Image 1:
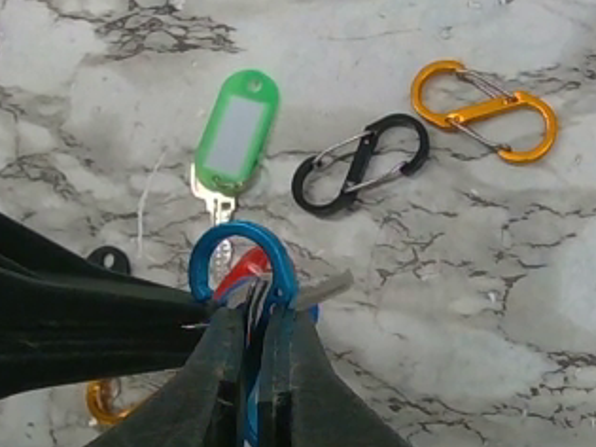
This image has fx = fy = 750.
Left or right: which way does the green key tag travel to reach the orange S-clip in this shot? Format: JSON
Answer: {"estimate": "right"}
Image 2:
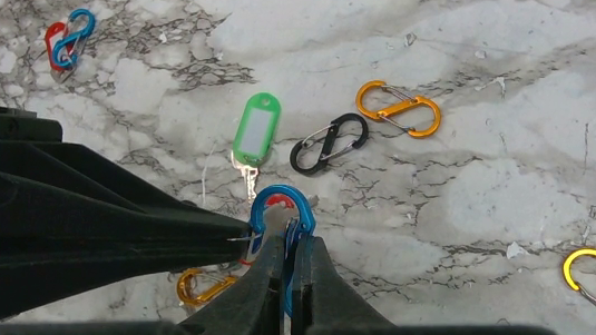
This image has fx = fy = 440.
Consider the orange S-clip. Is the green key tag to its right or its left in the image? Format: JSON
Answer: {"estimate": "left"}
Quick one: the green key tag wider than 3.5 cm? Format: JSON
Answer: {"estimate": false}
